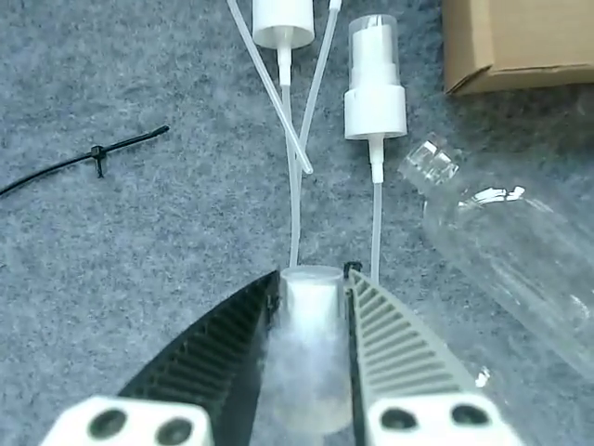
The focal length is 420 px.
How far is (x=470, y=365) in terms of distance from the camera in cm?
17.7

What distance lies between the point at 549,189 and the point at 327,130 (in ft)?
0.290

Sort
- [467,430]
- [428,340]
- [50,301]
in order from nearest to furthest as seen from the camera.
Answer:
[467,430]
[428,340]
[50,301]

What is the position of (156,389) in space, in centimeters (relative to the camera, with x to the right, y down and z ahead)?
(-2.8, 3.3, 8.4)

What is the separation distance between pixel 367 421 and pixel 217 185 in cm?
12.5

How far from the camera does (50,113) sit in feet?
0.607

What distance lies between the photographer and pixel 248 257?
0.182 metres

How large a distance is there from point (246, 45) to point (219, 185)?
2.27 inches

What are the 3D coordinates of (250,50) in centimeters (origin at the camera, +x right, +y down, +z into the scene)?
(-1.9, -6.9, 16.8)

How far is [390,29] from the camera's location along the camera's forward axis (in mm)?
148

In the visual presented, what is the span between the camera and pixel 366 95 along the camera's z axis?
0.485 ft

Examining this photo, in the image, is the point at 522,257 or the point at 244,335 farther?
the point at 522,257

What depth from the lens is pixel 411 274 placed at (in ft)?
0.581

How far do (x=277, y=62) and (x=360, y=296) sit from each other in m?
0.100

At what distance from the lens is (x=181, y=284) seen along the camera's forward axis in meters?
0.189

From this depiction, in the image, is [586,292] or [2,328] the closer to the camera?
[586,292]

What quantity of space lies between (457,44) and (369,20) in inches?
1.31

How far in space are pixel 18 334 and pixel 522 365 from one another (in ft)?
0.761

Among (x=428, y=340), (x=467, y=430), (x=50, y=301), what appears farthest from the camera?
(x=50, y=301)

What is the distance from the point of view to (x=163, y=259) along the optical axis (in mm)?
188

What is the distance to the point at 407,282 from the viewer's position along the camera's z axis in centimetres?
17.8

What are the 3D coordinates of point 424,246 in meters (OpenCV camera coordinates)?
(0.053, 0.010, 0.174)

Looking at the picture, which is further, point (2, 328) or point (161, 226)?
point (2, 328)
